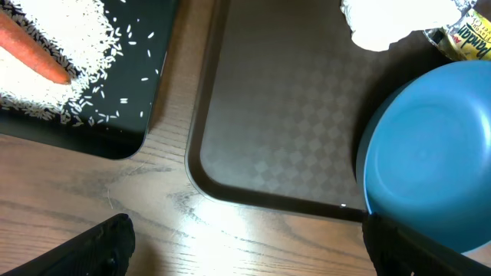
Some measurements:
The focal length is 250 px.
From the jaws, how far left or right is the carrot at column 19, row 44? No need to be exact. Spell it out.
Left: eight inches

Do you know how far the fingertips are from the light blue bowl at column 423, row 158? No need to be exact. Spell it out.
Twelve inches

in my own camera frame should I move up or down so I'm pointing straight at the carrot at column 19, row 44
Up

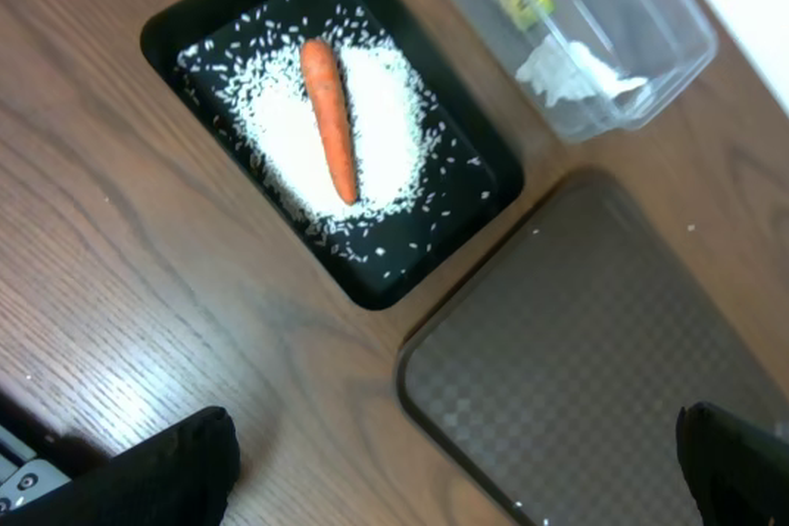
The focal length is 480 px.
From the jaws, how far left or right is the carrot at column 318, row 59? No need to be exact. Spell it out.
Left: four inches

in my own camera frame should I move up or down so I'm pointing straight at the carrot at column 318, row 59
Up

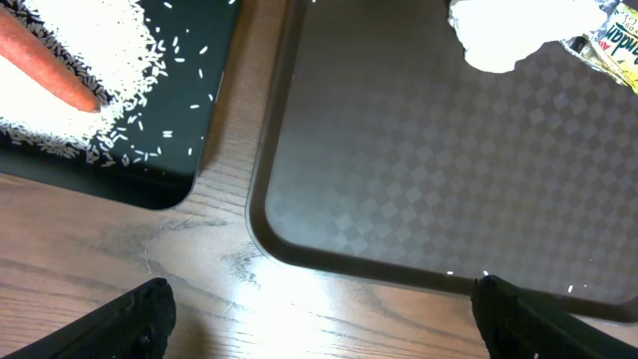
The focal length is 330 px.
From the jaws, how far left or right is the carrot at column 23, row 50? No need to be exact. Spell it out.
Left: eight inches

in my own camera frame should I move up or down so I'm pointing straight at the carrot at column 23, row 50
Up

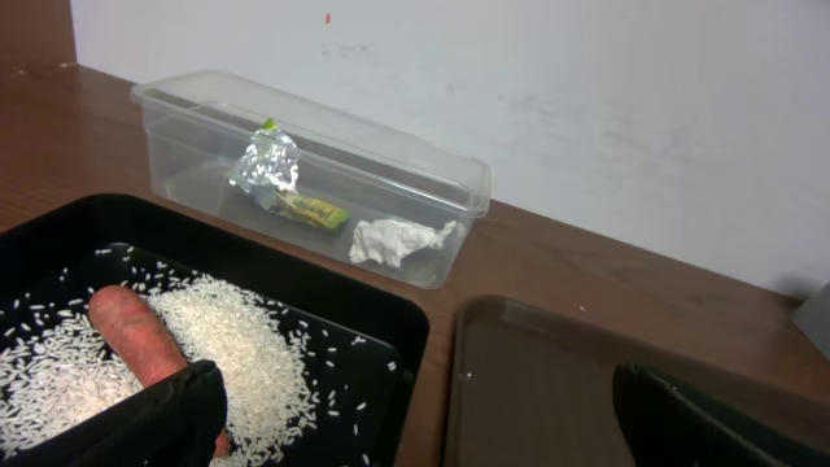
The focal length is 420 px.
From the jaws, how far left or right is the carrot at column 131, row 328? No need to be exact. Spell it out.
Left: seven inches

